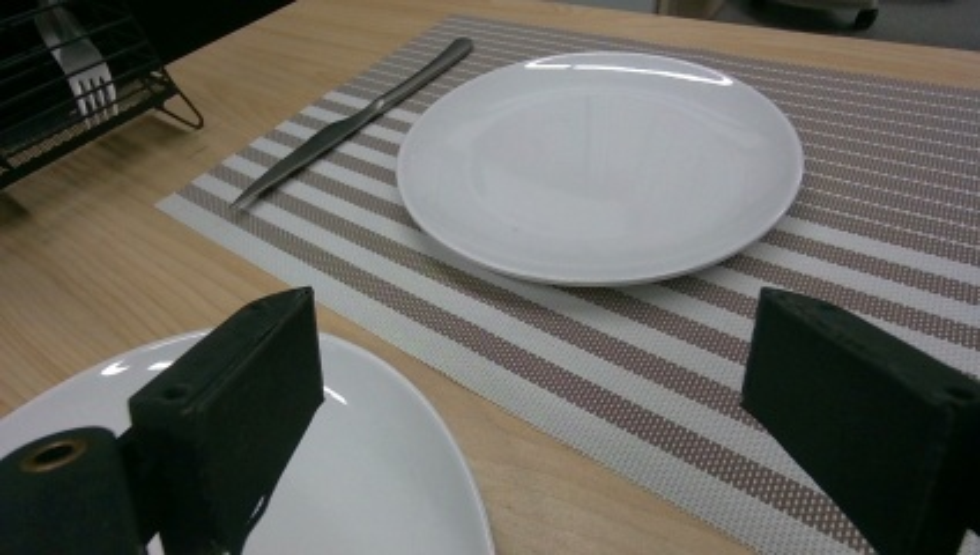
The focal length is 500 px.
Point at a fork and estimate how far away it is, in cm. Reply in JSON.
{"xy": [77, 54], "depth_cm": 32.2}
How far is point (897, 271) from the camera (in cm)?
20.4
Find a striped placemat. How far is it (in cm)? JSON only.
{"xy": [611, 364], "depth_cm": 19.1}
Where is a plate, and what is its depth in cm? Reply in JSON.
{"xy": [599, 167], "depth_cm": 26.7}
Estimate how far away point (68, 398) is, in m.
0.183
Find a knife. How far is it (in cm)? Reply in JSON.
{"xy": [329, 137], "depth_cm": 31.9}
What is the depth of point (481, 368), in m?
0.197
